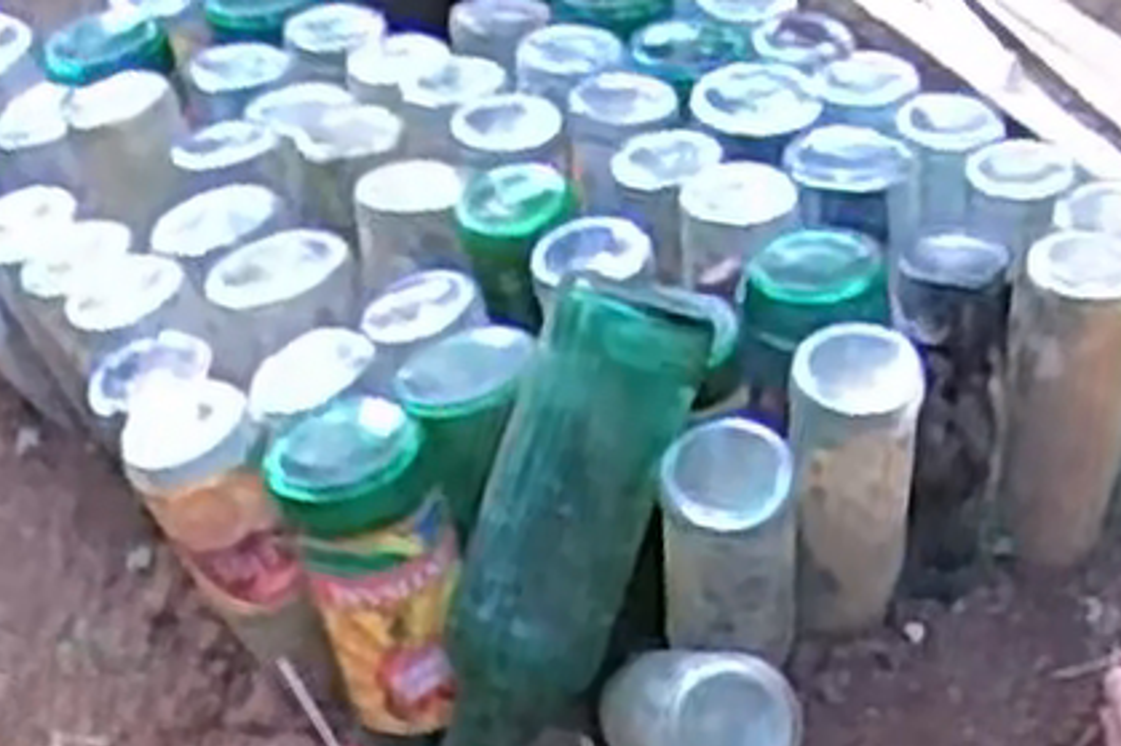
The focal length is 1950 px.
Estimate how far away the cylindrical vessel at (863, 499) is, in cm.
91.9
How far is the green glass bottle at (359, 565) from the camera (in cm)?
87.5
